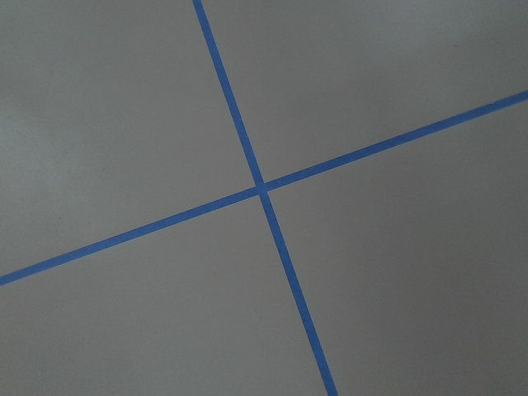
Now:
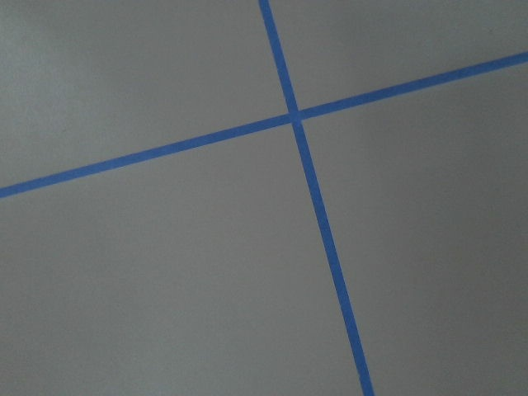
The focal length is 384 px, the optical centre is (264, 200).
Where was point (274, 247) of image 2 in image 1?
[252, 309]
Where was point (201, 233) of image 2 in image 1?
[186, 301]
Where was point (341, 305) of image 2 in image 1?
[318, 358]
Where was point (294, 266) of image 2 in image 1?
[271, 325]
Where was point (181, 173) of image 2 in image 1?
[165, 248]
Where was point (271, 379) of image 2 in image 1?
out of view
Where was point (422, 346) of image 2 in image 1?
out of view
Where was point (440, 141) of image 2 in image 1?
[392, 200]
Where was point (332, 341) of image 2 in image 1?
out of view
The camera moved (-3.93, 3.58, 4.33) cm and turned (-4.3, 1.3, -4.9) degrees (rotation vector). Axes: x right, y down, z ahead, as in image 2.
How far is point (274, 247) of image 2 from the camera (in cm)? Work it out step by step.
Same point in image 1: (252, 309)
Lens distortion: small
With the camera's turn undone = (252, 309) rotated by (4.3, -1.3, 4.9) degrees = (236, 277)
Parallax in x = 236 − 274 = -38 px
Pixels from centre = 236 − 264 = -28 px
Depth = (focal length × move right − pixels from centre × move ahead) / parallax = (384 × (-3.93) − (-28) × 4.33) / (-38) = (-1509.12 − (-121.24)) / (-38) = -1387.88 / (-38) = 36.5 cm
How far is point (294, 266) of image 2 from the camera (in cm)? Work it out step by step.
Same point in image 1: (271, 325)
Lens distortion: small
With the camera's turn undone = (271, 325) rotated by (4.3, -1.3, 4.9) degrees = (253, 294)
Parallax in x = 253 − 294 = -41 px
Pixels from centre = 253 − 264 = -11 px
Depth = (focal length × move right − pixels from centre × move ahead) / parallax = (384 × (-3.93) − (-11) × 4.33) / (-41) = (-1509.12 − (-47.63)) / (-41) = -1461.49 / (-41) = 35.6 cm
